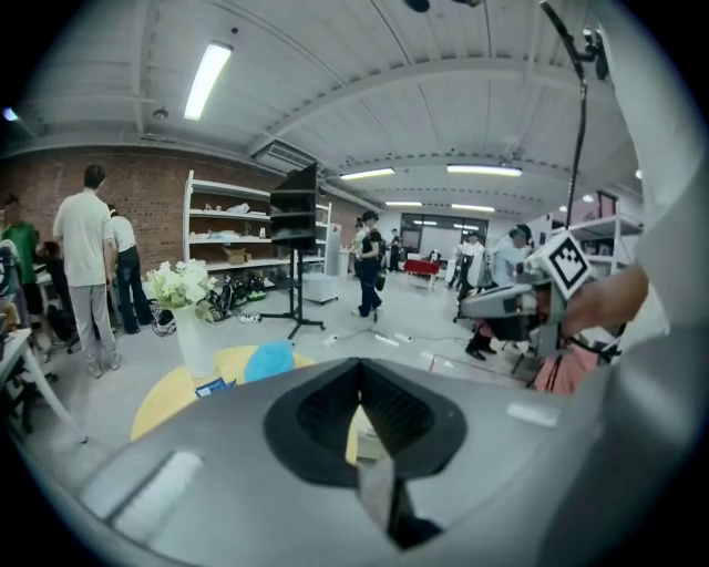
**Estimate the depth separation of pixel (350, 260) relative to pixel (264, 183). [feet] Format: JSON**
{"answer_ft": 8.6}

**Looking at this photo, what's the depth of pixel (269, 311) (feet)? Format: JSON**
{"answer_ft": 7.6}

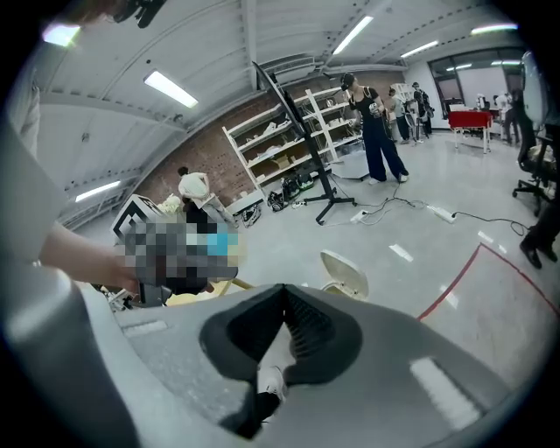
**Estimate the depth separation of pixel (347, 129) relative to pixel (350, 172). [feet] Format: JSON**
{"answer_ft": 2.8}

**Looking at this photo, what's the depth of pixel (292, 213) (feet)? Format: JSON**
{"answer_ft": 7.3}

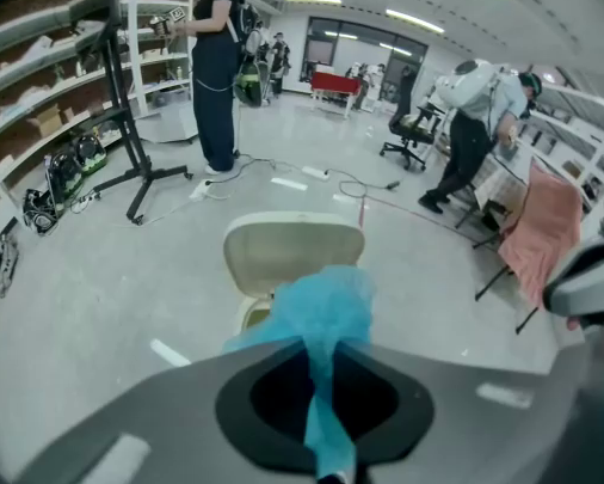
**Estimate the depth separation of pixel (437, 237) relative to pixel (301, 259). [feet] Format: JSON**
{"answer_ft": 3.0}

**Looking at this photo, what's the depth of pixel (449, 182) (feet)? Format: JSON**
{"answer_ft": 4.0}

